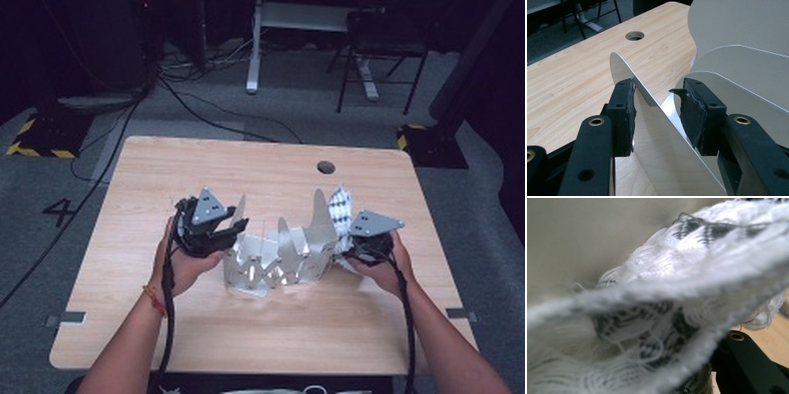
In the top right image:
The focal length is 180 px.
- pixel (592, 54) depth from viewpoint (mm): 400
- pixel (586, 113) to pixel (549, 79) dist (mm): 132
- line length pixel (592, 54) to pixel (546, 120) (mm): 188
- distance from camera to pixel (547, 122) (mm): 274
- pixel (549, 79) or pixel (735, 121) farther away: pixel (549, 79)
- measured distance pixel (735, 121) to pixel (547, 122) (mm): 290
